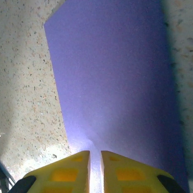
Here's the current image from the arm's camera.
Give me the direct distance from the paper at (117, 80) to the spot at (4, 83). Answer in cm. Round it. Number only.
=> 18
How far away does the paper at (117, 80) sit from the point where this was shot (cm)? Round it. Number only.
=> 10
Is the spot at (133, 162) more remote from the camera than the spot at (23, 120)? Return a boolean.
=> False
Camera distance of the spot at (130, 126) (cm)? Round it. Number only.
=> 10
I want to know how far the spot at (133, 162) is from the spot at (77, 97). Answer in cm. Round it. Number only.
=> 7
Okay, the spot at (77, 97) versus the spot at (173, 115): which one's closer to the camera?
=> spot at (173, 115)
please estimate depth for the spot at (4, 83)
Answer in cm. Round it. Number only.
=> 21
what depth is the spot at (124, 104) at
Answer in cm. Round it. Number only.
=> 10
